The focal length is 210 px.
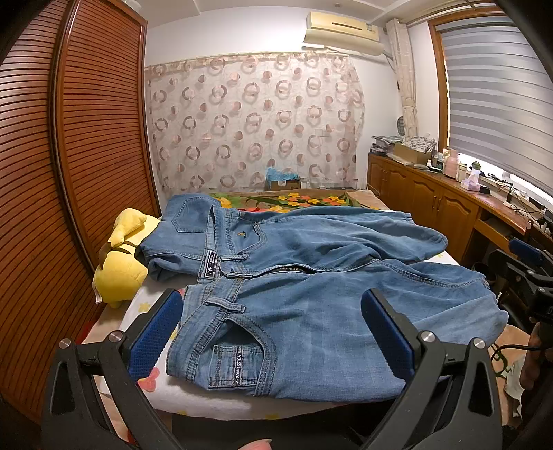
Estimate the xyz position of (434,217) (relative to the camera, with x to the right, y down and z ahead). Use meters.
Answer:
(1.240, -0.111, 1.279)

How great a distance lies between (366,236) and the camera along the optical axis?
1.364ft

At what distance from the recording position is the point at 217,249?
0.396 meters

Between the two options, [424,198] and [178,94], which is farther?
[178,94]

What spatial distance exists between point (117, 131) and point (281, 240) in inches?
38.33

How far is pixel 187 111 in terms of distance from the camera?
1.760 meters

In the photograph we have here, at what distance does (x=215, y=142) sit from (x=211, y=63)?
86.1 cm

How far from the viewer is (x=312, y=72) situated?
5.516 feet

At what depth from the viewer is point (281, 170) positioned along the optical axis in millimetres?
2138

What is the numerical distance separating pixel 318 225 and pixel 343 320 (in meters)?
0.252

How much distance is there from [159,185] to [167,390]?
2.302 meters

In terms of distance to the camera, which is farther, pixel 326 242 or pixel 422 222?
pixel 422 222

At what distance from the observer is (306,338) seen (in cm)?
23.6

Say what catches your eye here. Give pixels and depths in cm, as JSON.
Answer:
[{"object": "flowered bed", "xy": [214, 401], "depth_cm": 17.8}]

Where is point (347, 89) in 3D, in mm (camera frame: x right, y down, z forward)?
(791, -1479, 1760)

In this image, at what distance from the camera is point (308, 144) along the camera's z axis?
6.662 feet

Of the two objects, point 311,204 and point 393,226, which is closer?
point 393,226

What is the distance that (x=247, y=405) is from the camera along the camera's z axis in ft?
0.582
